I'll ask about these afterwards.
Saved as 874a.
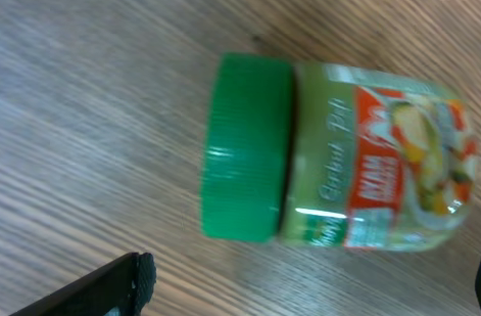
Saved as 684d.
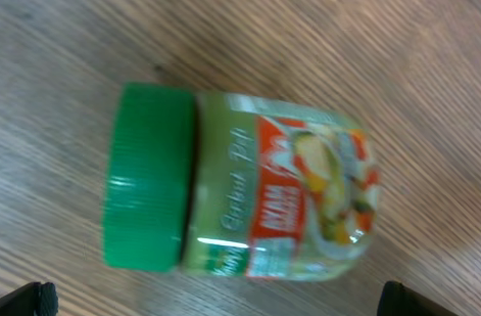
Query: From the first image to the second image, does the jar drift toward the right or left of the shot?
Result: Left
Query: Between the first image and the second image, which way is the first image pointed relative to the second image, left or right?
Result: Left
